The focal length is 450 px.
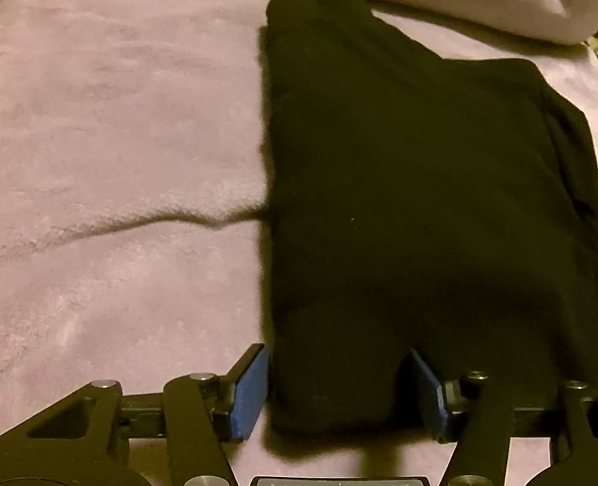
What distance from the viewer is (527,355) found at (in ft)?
0.537

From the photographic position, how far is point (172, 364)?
152 mm

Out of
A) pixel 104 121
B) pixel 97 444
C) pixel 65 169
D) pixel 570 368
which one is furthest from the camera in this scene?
pixel 104 121

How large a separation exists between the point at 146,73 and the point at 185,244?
11.9 cm

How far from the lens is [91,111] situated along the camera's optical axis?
0.210m

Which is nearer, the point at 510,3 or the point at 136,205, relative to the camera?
the point at 136,205

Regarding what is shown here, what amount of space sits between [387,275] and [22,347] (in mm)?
136

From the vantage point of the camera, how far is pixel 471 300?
0.166 meters

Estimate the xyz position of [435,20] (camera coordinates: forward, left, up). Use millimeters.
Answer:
(397, -133, 225)

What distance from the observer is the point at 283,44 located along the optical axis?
25.7cm

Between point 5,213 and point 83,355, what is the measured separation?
7.4cm

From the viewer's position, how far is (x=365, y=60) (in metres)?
0.246

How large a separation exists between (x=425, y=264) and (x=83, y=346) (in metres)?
0.131

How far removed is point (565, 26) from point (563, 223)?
14.64 inches

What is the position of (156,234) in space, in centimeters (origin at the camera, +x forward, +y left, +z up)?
(18.1, 6.0, 0.4)

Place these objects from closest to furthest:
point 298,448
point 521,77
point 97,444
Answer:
point 97,444 < point 298,448 < point 521,77

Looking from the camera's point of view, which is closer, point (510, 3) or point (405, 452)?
point (405, 452)

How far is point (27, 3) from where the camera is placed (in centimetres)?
23.9

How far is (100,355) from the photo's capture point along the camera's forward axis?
0.477ft

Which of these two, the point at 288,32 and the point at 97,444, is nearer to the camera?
the point at 97,444

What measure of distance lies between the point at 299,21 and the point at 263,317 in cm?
19.6

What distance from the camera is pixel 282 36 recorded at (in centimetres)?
26.4

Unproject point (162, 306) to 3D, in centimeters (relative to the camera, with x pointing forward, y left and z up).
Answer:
(16.5, 5.2, -2.4)
